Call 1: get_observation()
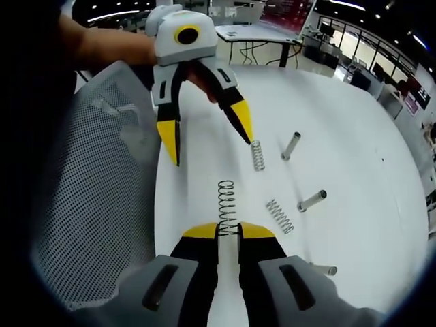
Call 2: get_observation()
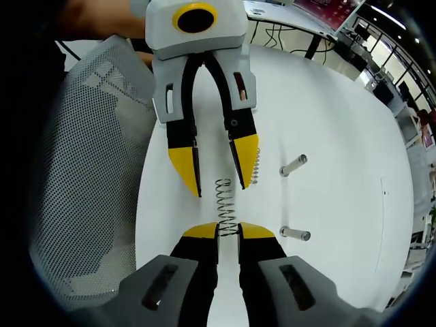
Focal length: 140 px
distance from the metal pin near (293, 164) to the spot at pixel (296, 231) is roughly 0.085 meters
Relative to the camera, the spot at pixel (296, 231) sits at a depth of 0.141 meters.
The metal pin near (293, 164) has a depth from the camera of 0.170 meters.
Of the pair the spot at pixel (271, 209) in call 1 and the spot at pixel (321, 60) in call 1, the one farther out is the spot at pixel (321, 60) in call 1.
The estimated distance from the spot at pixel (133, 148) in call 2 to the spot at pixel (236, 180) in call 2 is 0.179 meters.
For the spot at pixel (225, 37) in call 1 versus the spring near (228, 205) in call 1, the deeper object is the spot at pixel (225, 37) in call 1.
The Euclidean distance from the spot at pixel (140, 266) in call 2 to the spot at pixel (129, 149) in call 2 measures 0.189 meters.
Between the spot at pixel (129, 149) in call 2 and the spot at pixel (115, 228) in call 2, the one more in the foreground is the spot at pixel (115, 228) in call 2.
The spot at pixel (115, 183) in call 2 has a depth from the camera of 0.174 meters.
